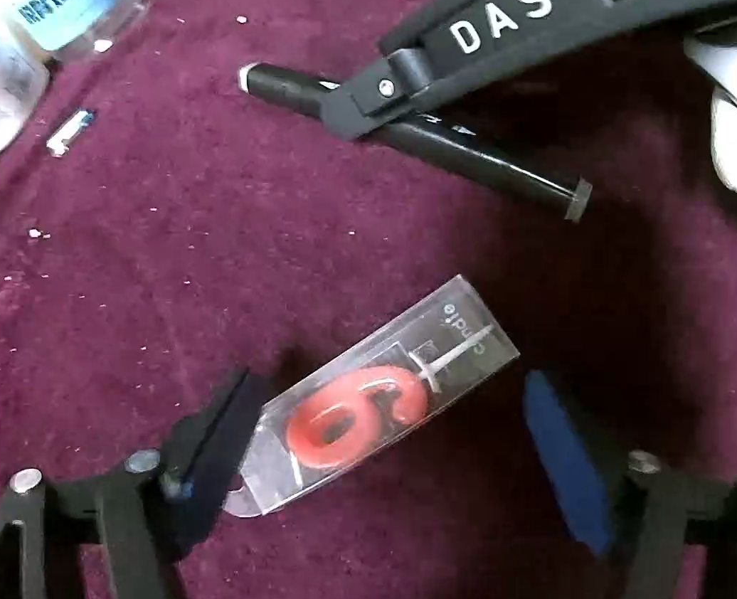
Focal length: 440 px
Out of pixel [218, 370] and pixel [217, 43], the one further from the camera is pixel [217, 43].
From the viewpoint of this photo, pixel [93, 243] is 18.2 centimeters away.
The z-distance from the camera to pixel [522, 292] is 13.5 centimeters.
Of pixel [178, 77] and pixel [139, 467], the camera is farther from pixel [178, 77].
The picture puts pixel [501, 528] at a depth of 11.7 centimeters.
